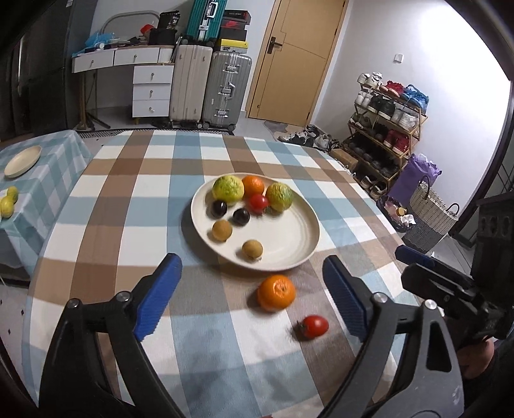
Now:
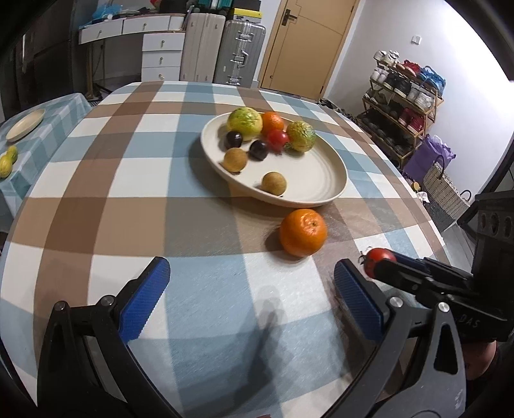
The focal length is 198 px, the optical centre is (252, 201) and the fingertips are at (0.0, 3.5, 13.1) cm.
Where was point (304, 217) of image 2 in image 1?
[276, 284]
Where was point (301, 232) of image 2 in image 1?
[274, 296]
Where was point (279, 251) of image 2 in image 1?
[258, 308]
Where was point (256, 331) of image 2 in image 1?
[244, 367]
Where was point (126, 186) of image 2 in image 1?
[131, 256]
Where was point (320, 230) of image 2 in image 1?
[289, 293]
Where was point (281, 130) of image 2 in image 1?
[261, 194]
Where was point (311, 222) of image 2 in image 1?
[281, 288]
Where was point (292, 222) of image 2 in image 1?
[266, 287]
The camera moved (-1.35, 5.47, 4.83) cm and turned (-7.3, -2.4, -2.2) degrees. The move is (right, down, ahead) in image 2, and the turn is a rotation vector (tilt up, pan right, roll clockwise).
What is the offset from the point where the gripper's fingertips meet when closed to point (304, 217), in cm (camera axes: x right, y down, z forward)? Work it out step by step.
In image 1: (276, 284)
Lens distortion: too large to triangulate
Estimated depth ≈ 17.6 cm
Right of the camera ≈ 4.8 cm
Down from the camera ≈ 1.5 cm
From the fingertips = (right, down, depth) - fingertips = (4.8, 1.5, 17.6) - (0.0, 3.5, 13.1) = (4.8, -2.0, 4.5) cm
If I closed now, would that point be between the fingertips? no
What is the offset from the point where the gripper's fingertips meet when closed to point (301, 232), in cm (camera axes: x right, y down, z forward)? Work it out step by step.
In image 1: (274, 296)
Lens distortion: too large to triangulate
Estimated depth ≈ 16.9 cm
Right of the camera ≈ 4.4 cm
Down from the camera ≈ 2.8 cm
From the fingertips = (right, down, depth) - fingertips = (4.4, 2.8, 16.9) - (0.0, 3.5, 13.1) = (4.4, -0.7, 3.8) cm
If I closed now, would that point be between the fingertips? no
